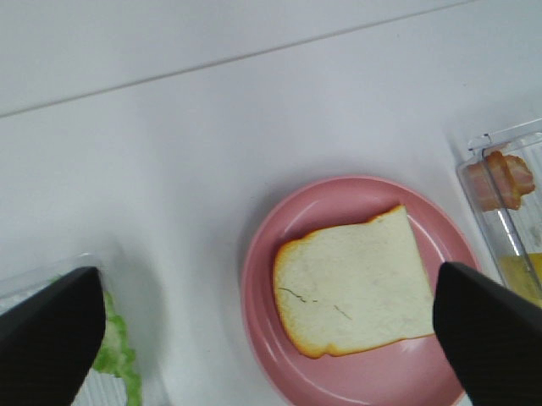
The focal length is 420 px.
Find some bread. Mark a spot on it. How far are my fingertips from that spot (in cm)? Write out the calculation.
Where the fingertips would meet: at (269, 294), depth ≈ 12.1 cm
Bread: at (352, 291), depth ≈ 34.3 cm
Ahead = object depth - fingertip depth = 34.3 - 12.1 = 22.2 cm
Right of the fingertips ≈ 6.8 cm
Down from the fingertips ≈ 5.6 cm
Total distance = √(ahead² + right² + down²) = √(22.2² + 6.8² + 5.6²) = 23.9 cm
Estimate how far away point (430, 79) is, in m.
0.427
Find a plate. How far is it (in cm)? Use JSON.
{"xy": [407, 372], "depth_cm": 35.9}
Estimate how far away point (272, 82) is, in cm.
40.5
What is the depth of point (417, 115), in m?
0.417
